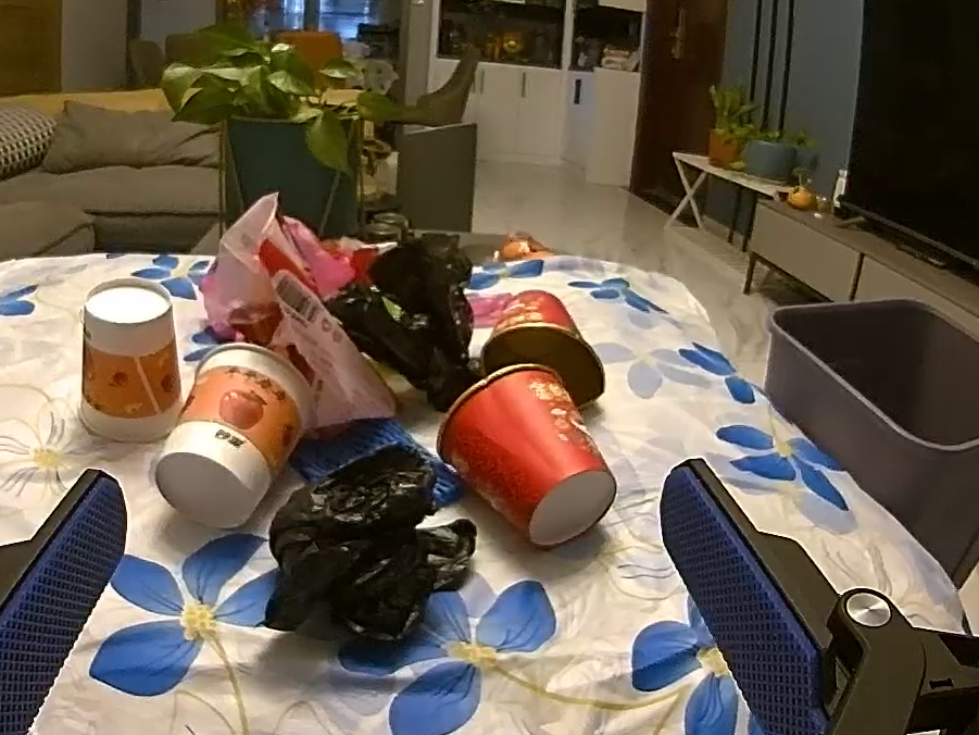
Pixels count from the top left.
Question: For a two-finger grasp, how wide is the red cup @ (513, 435)?
Answer: roughly 65 millimetres

Question: How far would I have to move to get from the red cup @ (513, 435) to the potted plant @ (730, 131) in a straight line?
Answer: Just about 2852 millimetres.

Question: Which object has the greater depth, the grey bin or the potted plant @ (730, 131)?
Answer: Probably the potted plant.

